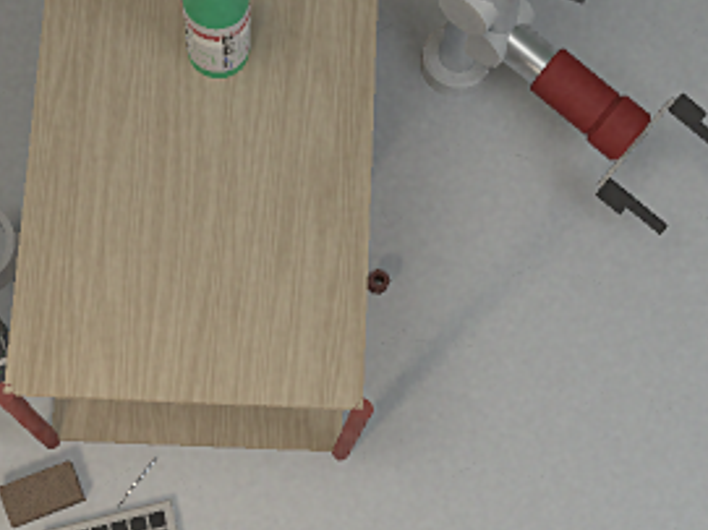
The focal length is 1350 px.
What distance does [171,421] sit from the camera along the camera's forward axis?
140.9 centimetres

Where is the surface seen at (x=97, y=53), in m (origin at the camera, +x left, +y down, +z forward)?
(0.226, -0.187, 1.214)

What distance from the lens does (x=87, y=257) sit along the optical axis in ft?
3.821

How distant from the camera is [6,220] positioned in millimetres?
1413

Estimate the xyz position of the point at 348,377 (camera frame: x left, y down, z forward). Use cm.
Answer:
(0.4, 9.6, 115.4)

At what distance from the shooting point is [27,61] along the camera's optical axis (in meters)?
1.512

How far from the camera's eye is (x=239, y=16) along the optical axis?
111.3 cm

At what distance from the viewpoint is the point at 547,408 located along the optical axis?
57.20 inches

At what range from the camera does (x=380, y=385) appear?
144.6cm

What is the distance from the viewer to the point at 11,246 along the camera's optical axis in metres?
1.407
